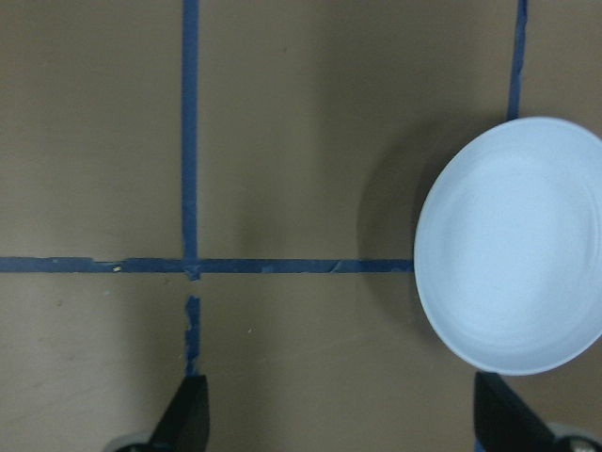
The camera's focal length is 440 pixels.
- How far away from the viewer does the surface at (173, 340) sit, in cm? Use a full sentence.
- Along the camera's viewing axis, the surface at (173, 340) is 30.8cm out.
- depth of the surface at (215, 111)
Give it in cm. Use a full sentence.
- The z-distance from the camera to the surface at (215, 111) is 29.4cm.
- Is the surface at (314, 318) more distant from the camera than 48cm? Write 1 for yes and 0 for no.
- 0
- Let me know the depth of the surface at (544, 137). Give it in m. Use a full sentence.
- The surface at (544, 137) lies at roughly 0.334m from the camera.
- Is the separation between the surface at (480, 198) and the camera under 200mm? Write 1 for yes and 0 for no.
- 0
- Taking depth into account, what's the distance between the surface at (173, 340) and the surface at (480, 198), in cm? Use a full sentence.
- The distance from the surface at (173, 340) to the surface at (480, 198) is 25.4cm.
